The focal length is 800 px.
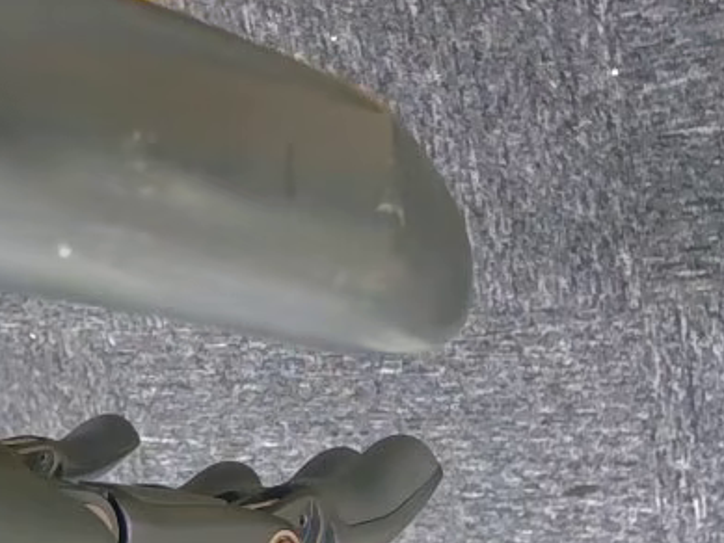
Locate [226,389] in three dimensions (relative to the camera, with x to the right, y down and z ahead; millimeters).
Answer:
(-140, 120, 806)

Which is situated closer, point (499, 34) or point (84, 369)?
point (499, 34)

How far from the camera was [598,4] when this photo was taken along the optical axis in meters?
0.626

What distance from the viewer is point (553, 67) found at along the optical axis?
645mm

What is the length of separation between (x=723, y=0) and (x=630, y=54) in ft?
0.215

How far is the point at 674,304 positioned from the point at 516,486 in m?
0.213

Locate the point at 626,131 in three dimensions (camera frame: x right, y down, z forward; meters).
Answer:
(0.193, -0.106, 0.645)

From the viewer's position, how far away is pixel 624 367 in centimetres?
69.5

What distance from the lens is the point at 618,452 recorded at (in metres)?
0.716

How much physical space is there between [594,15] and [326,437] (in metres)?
0.438

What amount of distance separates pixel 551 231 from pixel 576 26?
158 millimetres

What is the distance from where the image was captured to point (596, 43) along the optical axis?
63.3 cm

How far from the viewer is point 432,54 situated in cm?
66.6

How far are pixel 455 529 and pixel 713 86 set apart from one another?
0.439 m

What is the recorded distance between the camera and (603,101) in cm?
64.4

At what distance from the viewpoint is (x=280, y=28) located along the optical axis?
0.694 m

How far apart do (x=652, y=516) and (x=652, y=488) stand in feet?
0.086

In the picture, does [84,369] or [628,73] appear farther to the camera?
[84,369]

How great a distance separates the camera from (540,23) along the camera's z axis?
0.639m

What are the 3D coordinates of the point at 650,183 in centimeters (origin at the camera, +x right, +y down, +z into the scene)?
(21.2, -6.7, 65.1)
